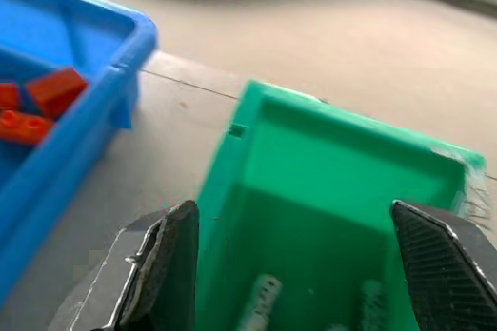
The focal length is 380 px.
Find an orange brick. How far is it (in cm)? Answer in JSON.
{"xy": [13, 126], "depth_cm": 21.4}
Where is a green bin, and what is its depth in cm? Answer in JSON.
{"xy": [259, 203], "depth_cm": 22.0}
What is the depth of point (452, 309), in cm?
7.0
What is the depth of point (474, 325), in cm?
6.4
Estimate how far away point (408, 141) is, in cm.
16.7
